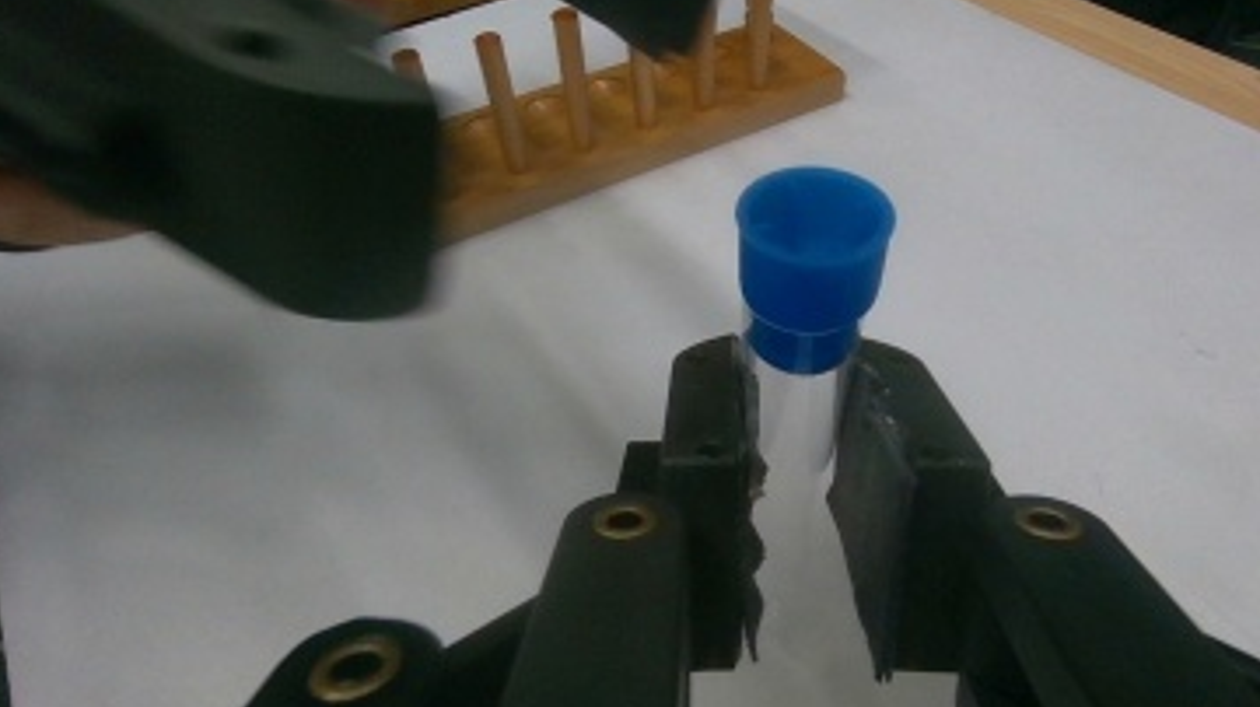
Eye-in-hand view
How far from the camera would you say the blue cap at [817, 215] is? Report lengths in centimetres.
about 6.7 cm
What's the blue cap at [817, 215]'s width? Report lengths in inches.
about 0.5 in
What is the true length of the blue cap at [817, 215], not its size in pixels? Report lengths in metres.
about 0.019 m
